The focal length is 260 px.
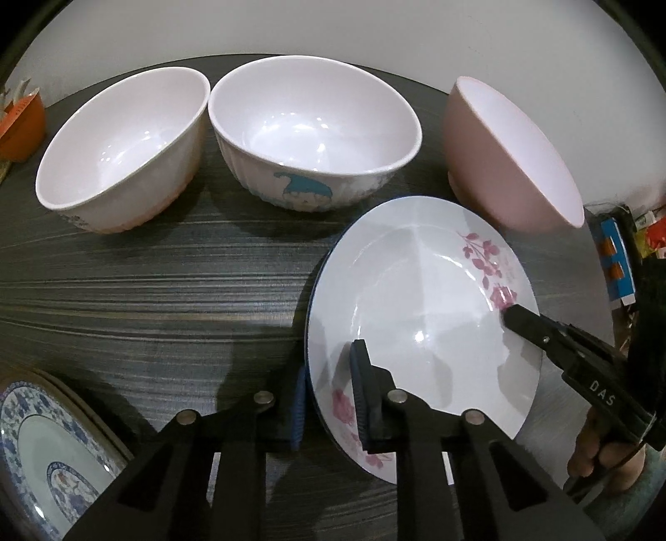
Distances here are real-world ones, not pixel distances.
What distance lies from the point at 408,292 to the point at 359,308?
1.48 inches

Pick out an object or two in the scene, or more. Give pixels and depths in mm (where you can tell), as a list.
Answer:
- plain white bowl (121, 150)
- white plate (416, 300): 158 mm
- pink bowl (512, 154)
- orange container (21, 125)
- dark striped table (146, 291): 131 mm
- blue-patterned plate (42, 450)

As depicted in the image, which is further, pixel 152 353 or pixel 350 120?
pixel 350 120

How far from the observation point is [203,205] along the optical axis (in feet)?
0.511

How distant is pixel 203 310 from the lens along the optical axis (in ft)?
0.450

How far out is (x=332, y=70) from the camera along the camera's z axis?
148mm

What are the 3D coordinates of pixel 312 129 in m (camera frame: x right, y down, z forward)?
(-0.016, -0.122, 0.180)

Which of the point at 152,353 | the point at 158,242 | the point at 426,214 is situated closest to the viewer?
the point at 152,353

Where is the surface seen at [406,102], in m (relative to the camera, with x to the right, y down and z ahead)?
(0.054, -0.130, 0.148)

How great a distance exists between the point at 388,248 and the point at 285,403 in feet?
0.365

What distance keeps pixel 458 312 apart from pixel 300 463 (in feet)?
0.484

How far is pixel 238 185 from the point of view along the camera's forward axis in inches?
6.53

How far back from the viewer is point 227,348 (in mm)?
134

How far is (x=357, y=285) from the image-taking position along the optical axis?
0.142 m

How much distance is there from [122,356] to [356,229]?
165 millimetres

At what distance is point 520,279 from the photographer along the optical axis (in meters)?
0.169

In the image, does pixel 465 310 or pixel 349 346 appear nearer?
pixel 349 346

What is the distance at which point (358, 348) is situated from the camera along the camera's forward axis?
0.115m
